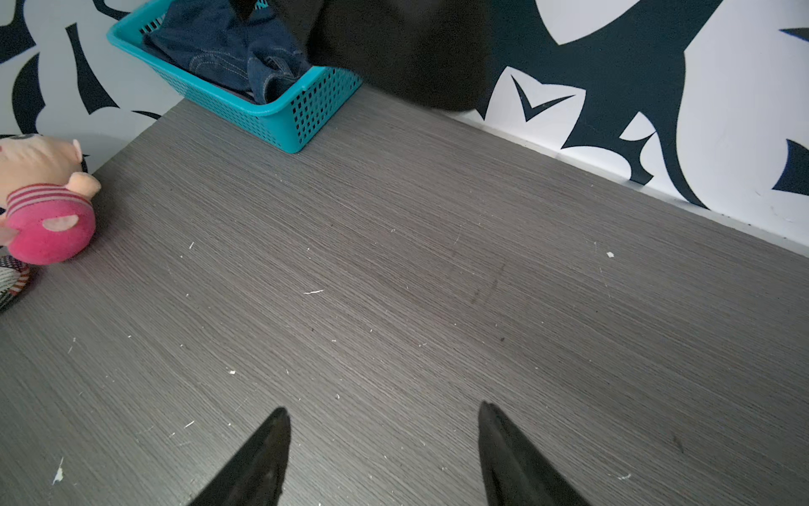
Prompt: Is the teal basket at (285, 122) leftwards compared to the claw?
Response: Yes

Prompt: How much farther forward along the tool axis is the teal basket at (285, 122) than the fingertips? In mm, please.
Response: It's 341mm.

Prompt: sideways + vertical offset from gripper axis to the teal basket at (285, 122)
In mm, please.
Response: Move 129mm to the left and 67mm up.

